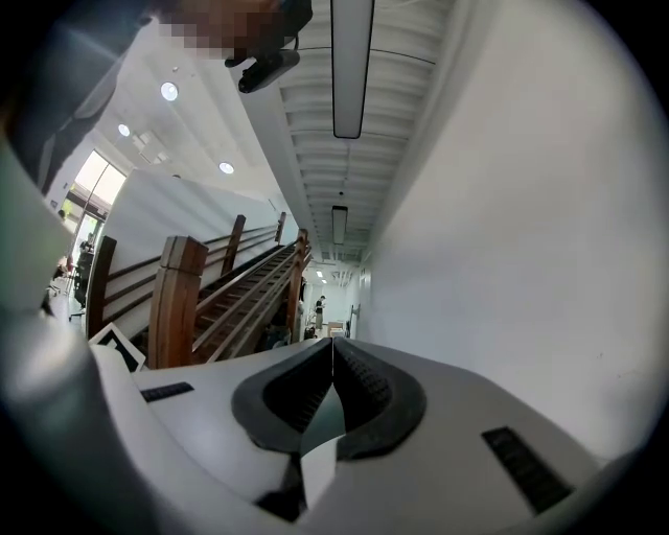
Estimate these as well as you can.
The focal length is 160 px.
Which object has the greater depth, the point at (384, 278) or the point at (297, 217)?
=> point at (297, 217)
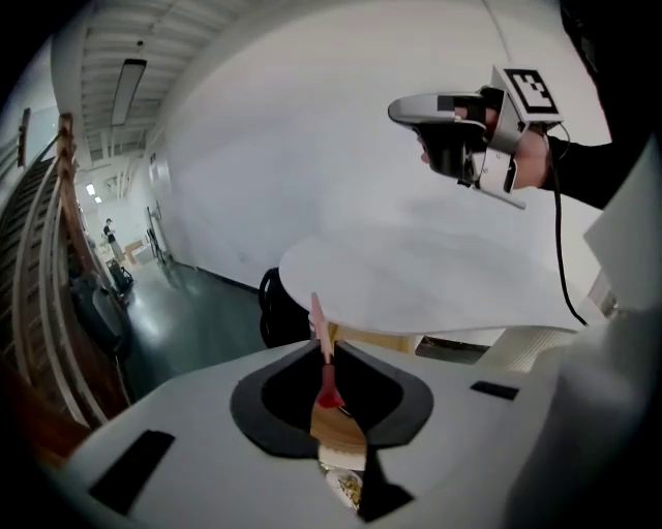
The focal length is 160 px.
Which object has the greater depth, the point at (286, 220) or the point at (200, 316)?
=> point at (200, 316)
